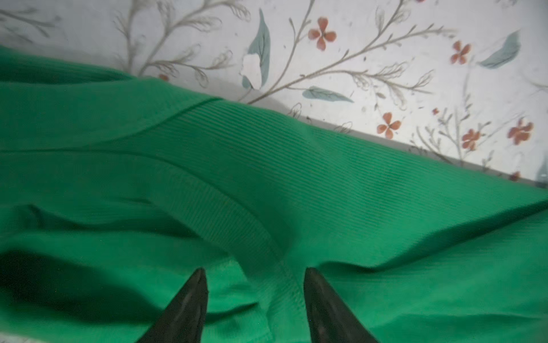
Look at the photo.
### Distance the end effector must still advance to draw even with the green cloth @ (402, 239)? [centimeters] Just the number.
2.2

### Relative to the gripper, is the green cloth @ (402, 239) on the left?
No

